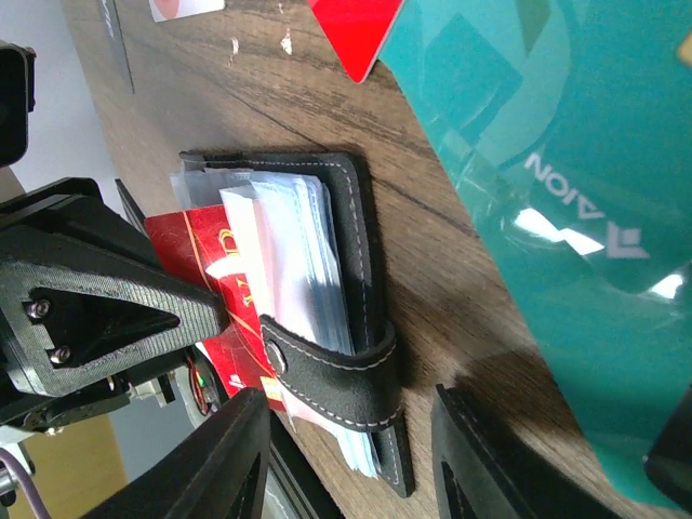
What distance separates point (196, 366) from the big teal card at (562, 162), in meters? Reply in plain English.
I get 0.412 m.
